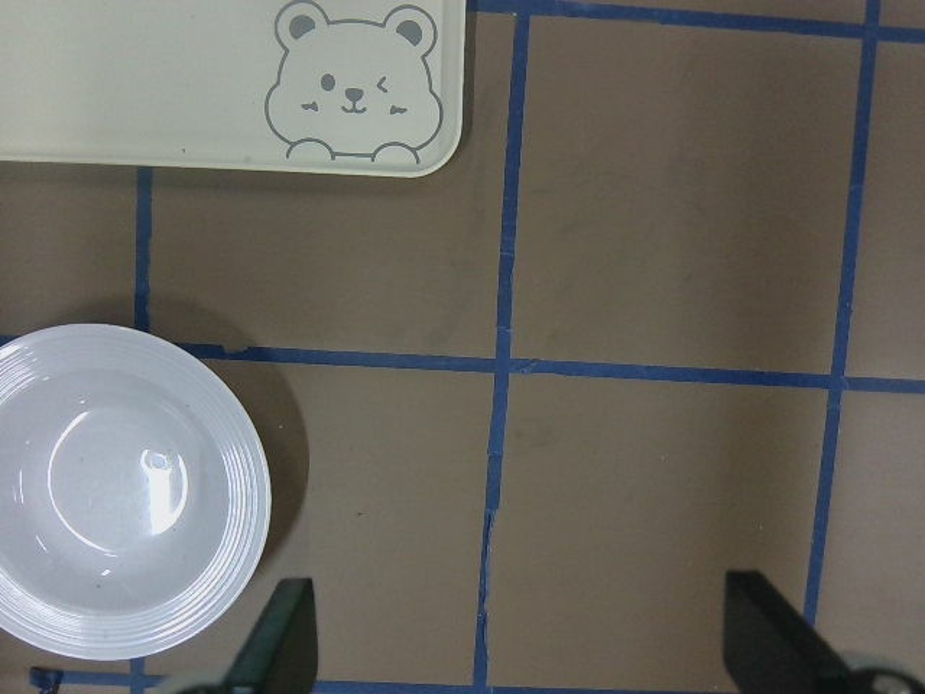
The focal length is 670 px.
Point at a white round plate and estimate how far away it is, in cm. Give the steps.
Location: (125, 493)
Edges: (135, 331), (135, 657)
Size in the image = 657 - 331 = 326 px
True size ≈ 21.8 cm
Depth = focal length × true size / size in the image = 670 × 21.8 / 326 = 44.8 cm
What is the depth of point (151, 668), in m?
0.481
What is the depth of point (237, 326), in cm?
45.7
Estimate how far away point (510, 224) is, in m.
0.455
